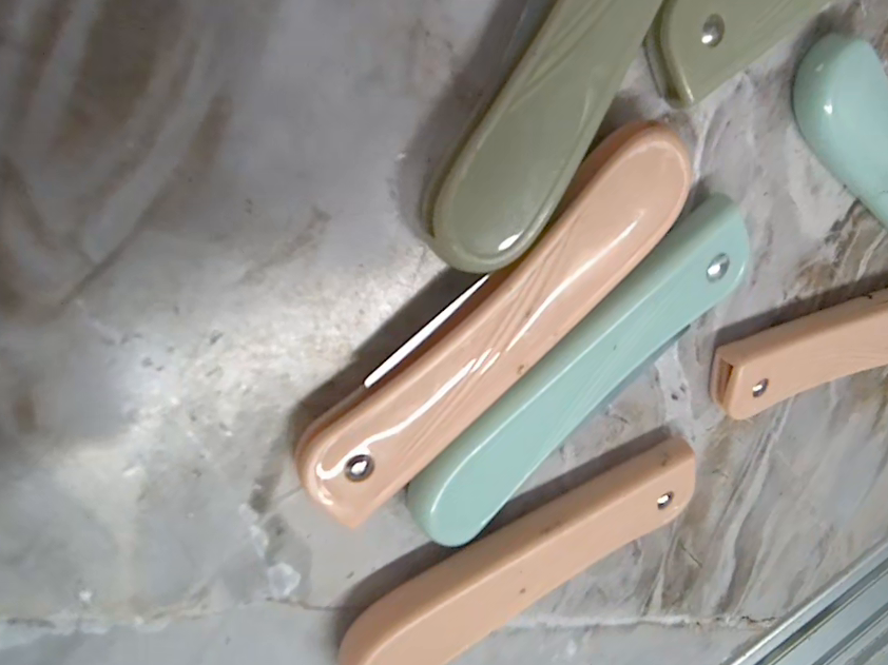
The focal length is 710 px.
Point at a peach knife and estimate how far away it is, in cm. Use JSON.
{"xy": [372, 442], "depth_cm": 13.5}
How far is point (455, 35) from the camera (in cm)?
12.4
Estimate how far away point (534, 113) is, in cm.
12.6
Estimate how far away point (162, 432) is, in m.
0.124
